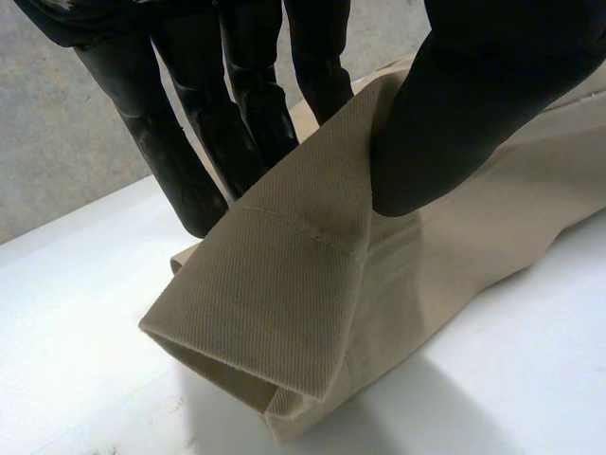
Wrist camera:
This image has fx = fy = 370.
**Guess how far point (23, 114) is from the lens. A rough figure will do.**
0.57 m

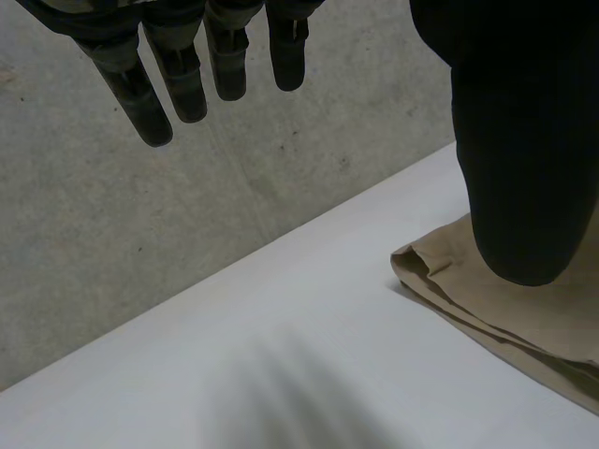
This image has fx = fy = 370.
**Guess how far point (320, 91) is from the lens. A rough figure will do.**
0.77 m

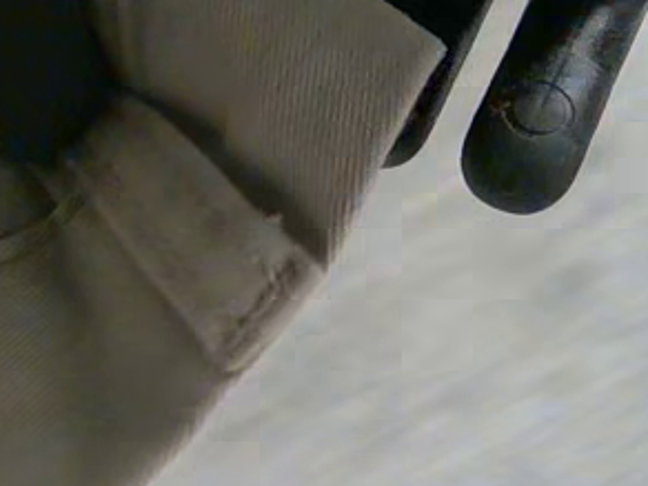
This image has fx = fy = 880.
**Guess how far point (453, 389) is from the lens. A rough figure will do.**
0.58 m

